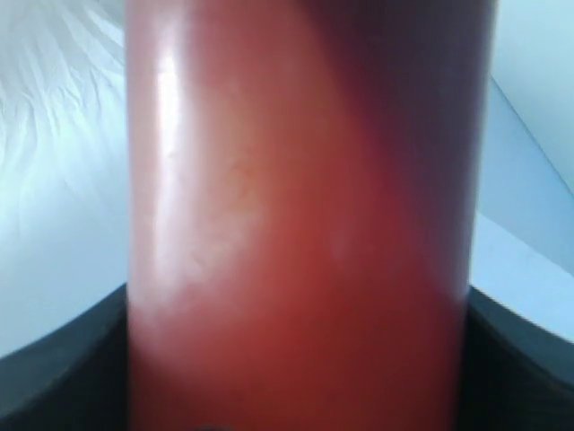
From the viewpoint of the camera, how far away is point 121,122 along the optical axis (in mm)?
289

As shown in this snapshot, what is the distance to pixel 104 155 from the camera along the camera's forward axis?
290 mm

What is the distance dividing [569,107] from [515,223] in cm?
9.6

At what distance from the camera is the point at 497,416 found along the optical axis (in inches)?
3.25

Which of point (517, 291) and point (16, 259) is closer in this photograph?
point (16, 259)

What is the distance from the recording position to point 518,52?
342mm

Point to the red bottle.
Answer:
[305,225]

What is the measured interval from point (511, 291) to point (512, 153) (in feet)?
0.372

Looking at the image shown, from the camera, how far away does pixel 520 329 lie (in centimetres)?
8.4

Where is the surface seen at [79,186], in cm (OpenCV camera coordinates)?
(-13.4, -0.6, 28.9)

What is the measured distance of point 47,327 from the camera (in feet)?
0.970

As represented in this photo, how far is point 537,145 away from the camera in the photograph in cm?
39.0

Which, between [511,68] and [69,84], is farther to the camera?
[511,68]

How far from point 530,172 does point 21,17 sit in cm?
39.6

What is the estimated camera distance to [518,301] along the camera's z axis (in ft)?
1.145

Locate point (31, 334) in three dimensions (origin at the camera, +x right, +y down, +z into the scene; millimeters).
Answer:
(-167, 91, 294)

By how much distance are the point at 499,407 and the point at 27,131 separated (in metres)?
0.294
